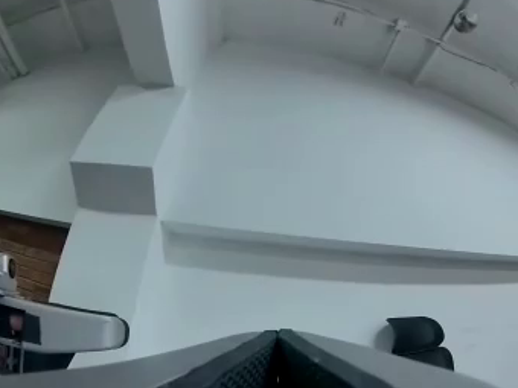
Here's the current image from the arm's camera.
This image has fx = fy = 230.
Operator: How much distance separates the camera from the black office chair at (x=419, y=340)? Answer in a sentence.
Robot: The estimated depth of the black office chair at (x=419, y=340) from the camera is 0.892 m.
